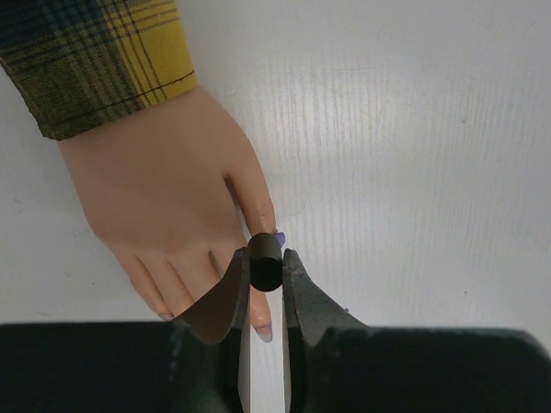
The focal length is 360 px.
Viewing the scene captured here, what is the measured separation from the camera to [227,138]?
0.168 m

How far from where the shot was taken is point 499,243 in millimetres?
238

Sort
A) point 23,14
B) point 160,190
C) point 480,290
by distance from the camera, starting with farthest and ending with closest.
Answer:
point 480,290
point 160,190
point 23,14

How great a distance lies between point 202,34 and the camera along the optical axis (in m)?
0.171

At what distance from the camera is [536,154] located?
0.220 metres

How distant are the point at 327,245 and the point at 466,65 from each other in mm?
124

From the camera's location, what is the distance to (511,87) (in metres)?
0.204

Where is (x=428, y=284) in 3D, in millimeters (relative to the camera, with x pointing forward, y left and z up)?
(240, -102, -52)

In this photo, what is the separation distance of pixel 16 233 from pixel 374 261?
204 mm

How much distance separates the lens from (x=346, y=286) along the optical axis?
230mm

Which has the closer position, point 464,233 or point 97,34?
point 97,34

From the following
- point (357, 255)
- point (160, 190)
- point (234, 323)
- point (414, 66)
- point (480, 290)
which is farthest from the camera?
point (480, 290)

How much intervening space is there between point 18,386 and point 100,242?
180mm

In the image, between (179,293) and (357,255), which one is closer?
(179,293)

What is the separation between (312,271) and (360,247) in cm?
3.3

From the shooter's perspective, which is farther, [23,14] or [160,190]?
[160,190]

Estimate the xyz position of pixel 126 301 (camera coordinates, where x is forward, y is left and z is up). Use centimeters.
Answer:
(20.9, 8.8, -5.6)

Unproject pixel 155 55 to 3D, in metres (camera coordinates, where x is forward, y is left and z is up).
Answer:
(0.138, 0.046, 0.058)

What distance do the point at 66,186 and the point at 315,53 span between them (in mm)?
142

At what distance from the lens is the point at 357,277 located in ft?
0.751

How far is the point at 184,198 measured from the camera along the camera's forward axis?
162mm

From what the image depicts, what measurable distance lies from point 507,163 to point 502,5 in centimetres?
8.6

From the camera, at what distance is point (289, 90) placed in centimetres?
18.5
